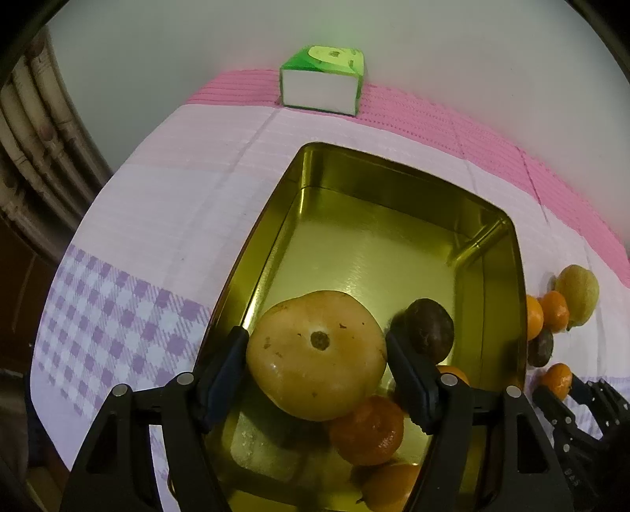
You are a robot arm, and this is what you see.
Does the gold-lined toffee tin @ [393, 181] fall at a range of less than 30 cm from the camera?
yes
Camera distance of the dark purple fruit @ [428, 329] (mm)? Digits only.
121
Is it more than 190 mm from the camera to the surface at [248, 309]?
no
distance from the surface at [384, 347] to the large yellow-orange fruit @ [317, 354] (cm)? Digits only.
3.0
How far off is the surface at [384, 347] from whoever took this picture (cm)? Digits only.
9.6
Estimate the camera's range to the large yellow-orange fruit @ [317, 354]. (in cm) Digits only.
8.7
